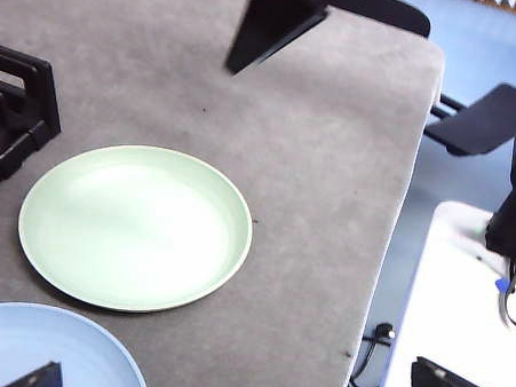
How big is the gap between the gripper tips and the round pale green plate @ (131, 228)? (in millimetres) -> 365 millimetres
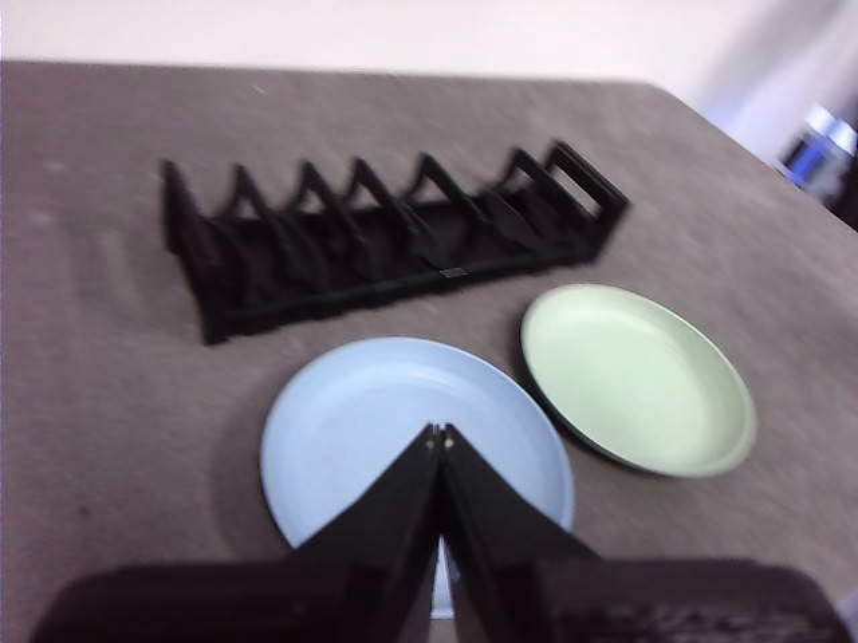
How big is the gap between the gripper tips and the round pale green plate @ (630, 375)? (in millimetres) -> 426 millimetres
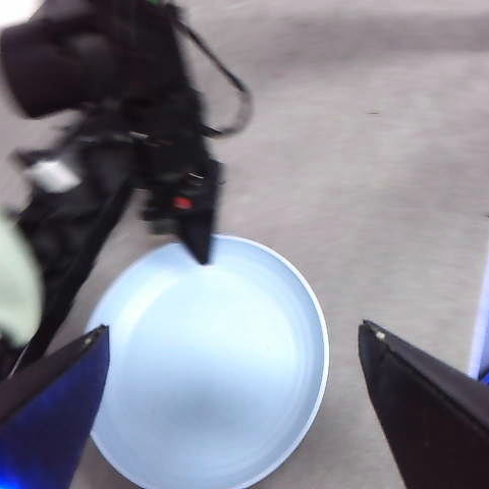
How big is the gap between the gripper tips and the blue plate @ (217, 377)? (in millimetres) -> 249 millimetres
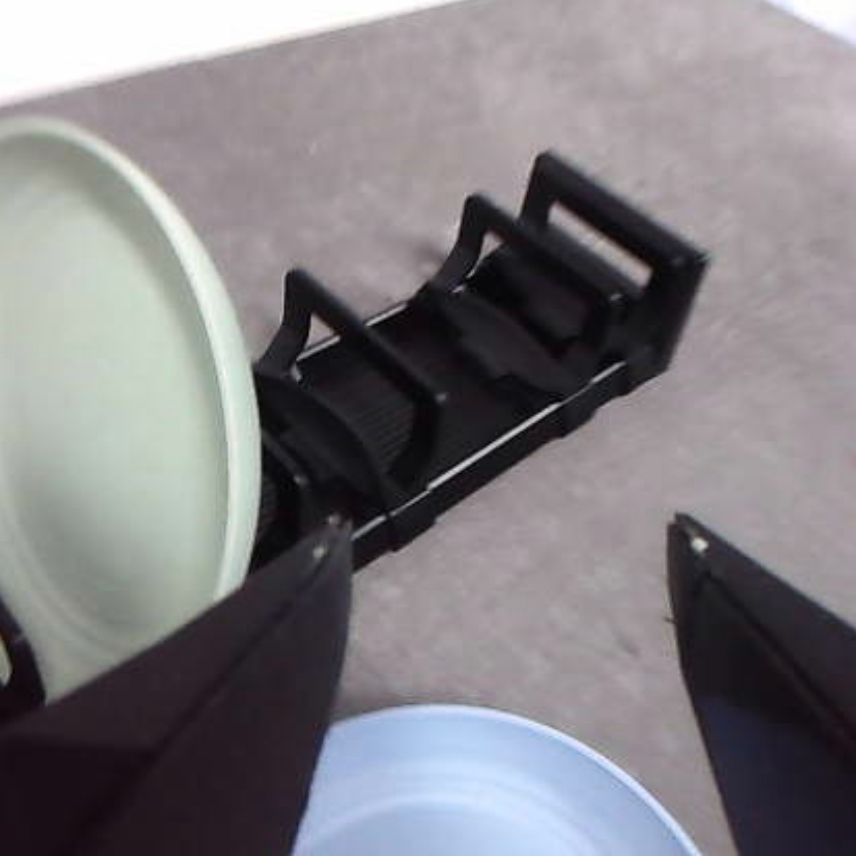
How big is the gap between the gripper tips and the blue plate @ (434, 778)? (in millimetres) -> 238 millimetres
